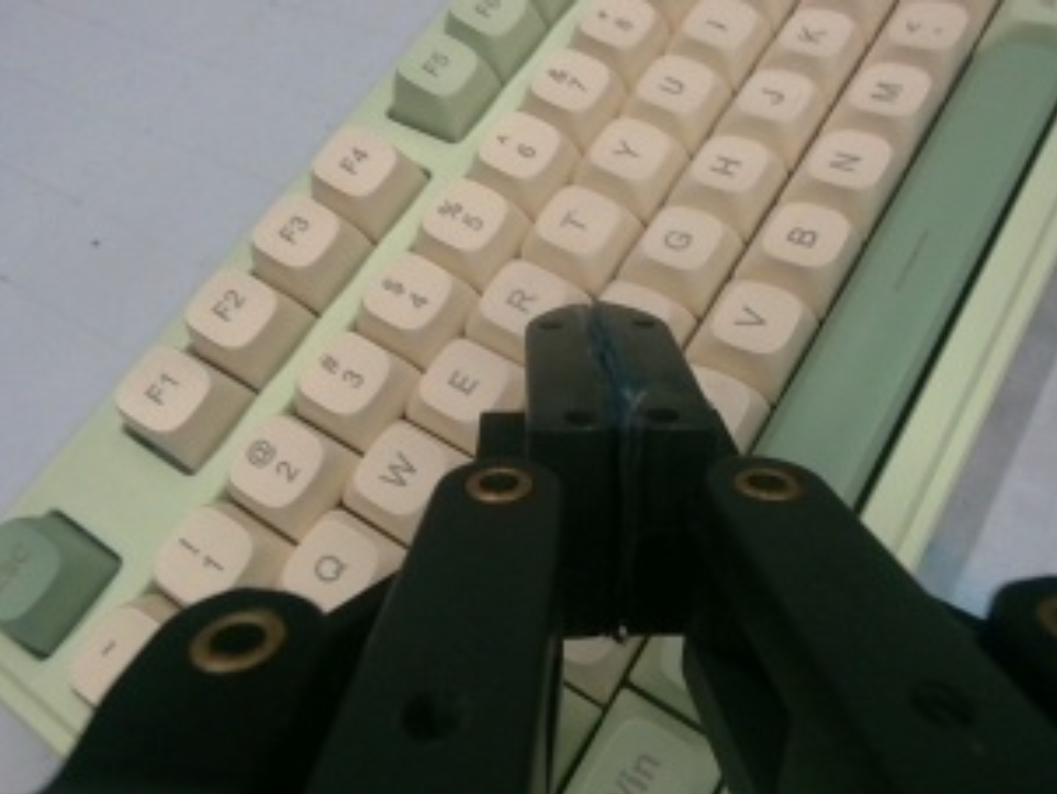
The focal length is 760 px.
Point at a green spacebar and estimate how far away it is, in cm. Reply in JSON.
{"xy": [834, 417], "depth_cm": 12.0}
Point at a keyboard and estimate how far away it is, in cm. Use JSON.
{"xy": [789, 173], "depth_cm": 14.5}
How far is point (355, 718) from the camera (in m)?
0.05
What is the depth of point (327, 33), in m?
0.23
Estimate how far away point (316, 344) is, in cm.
14.1
